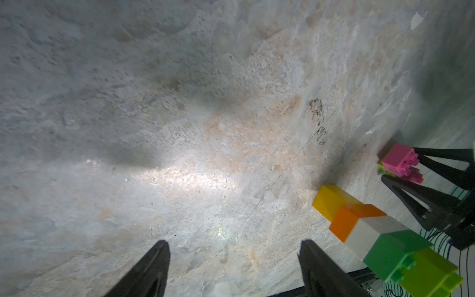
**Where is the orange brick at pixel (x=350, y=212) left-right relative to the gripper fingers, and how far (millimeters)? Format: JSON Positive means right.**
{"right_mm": 121}

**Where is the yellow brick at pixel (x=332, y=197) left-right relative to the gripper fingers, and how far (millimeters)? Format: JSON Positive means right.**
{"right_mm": 120}

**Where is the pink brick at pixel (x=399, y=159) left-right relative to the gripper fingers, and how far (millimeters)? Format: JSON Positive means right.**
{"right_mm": 235}

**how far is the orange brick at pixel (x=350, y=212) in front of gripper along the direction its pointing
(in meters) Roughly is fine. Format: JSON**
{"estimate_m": 0.07}

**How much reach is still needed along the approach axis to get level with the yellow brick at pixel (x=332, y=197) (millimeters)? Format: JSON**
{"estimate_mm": 96}

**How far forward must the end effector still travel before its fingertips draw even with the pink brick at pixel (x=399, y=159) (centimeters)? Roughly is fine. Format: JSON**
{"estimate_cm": 14}

